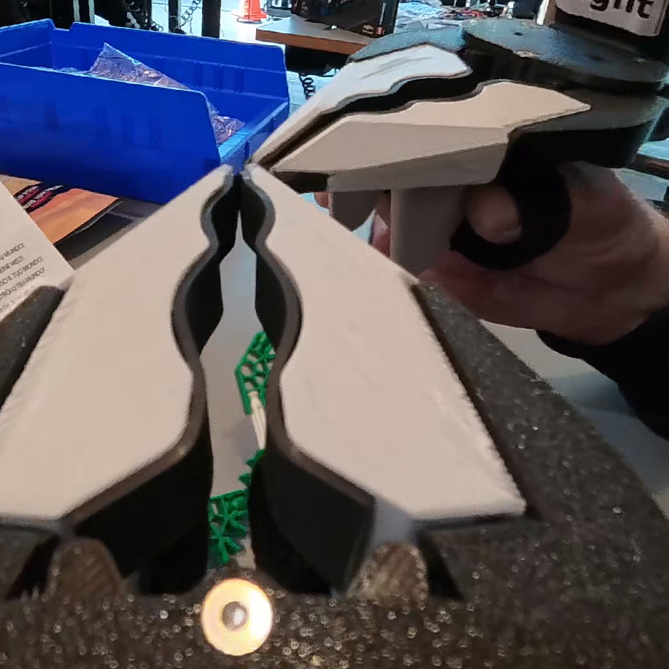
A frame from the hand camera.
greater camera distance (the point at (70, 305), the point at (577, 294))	the point at (577, 294)
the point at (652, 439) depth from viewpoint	33.9 cm
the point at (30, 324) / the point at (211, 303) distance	3.1 cm
